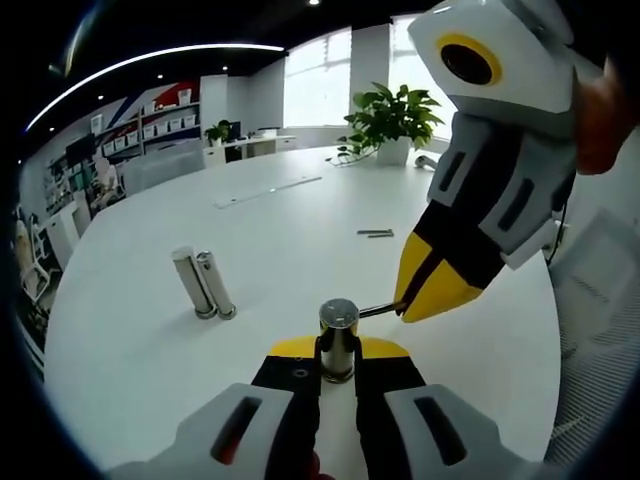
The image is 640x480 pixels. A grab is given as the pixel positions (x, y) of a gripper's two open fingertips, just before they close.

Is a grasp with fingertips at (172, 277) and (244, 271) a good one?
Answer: Yes

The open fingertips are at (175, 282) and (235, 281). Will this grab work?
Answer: Yes

